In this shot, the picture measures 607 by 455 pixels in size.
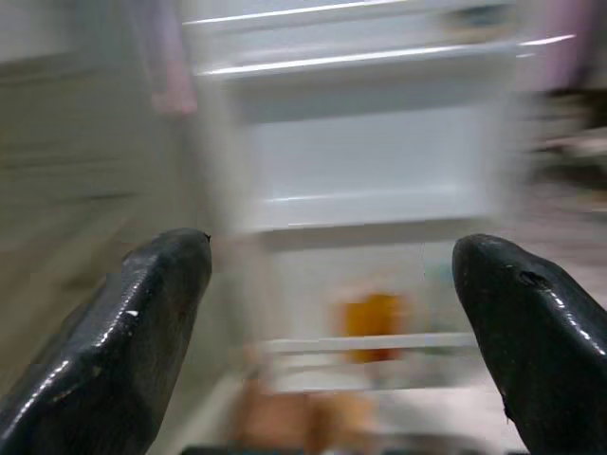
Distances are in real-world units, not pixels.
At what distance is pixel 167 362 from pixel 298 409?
33.00 inches

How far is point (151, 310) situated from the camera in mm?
67

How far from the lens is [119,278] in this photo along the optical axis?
70 mm

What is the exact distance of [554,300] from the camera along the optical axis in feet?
0.22

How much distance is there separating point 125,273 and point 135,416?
2.5 cm

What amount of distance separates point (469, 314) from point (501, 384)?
1.8 cm

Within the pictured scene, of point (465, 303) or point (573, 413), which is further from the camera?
point (465, 303)

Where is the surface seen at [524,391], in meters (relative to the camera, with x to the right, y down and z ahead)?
(0.042, 0.031, 0.073)

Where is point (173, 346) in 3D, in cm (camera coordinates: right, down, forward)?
(-2.7, 2.4, 7.8)

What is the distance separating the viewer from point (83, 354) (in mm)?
57

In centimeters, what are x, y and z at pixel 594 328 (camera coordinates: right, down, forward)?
(4.5, 1.6, 6.1)

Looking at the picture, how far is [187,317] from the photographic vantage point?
0.278 ft

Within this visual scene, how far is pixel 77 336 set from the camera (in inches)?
2.32

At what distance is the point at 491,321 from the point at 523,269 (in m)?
0.02

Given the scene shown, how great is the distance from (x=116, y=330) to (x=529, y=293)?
0.07 m

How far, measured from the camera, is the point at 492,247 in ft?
0.28

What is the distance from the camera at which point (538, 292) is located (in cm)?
6.9

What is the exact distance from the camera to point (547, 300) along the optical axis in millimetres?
67
